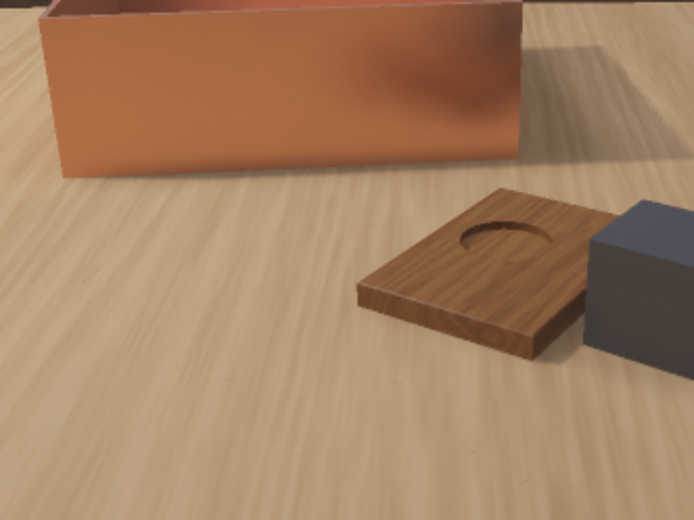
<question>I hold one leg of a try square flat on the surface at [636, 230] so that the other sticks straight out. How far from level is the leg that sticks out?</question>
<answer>90°</answer>
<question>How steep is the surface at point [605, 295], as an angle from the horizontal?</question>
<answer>90°</answer>
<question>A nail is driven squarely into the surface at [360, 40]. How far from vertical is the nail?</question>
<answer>90°</answer>
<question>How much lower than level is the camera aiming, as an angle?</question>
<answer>26°</answer>
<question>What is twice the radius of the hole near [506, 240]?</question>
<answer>3.3cm</answer>
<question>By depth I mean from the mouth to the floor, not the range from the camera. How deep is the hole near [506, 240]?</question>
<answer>0.3cm</answer>
